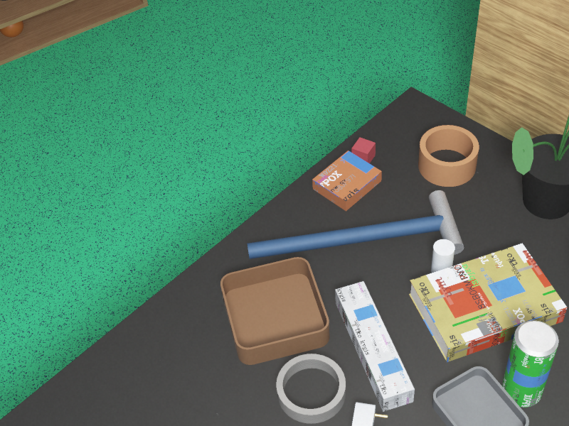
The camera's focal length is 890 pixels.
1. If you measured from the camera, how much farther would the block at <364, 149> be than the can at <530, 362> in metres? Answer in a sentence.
Compared with the can at <530, 362>, the block at <364, 149> is farther from the lens by 0.38 meters.
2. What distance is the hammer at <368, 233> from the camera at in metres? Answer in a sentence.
The depth of the hammer at <368, 233> is 1.36 meters.
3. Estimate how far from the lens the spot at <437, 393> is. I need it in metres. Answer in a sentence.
In camera coordinates, the spot at <437, 393> has a depth of 1.19 meters.
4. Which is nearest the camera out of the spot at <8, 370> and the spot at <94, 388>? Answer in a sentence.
For the spot at <8, 370> versus the spot at <94, 388>, closer to the camera is the spot at <94, 388>.
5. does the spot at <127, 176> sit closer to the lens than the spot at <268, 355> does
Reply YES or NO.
NO.
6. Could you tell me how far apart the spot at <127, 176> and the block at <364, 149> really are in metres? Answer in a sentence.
The actual distance between the spot at <127, 176> and the block at <364, 149> is close to 1.27 meters.
